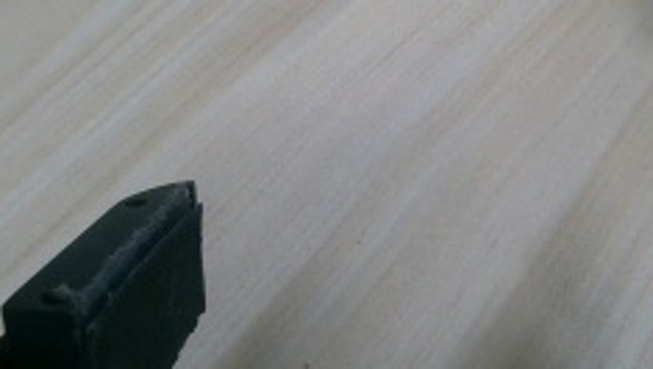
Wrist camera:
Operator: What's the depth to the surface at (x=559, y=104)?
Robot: Approximately 14.8 cm
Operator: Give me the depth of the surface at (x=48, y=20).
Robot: Approximately 16.1 cm
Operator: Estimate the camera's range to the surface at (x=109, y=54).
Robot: Approximately 15.6 cm
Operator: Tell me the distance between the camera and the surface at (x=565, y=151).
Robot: Approximately 14.1 cm
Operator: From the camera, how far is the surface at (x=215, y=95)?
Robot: Approximately 15.0 cm
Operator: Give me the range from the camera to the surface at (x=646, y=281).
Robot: Approximately 12.6 cm
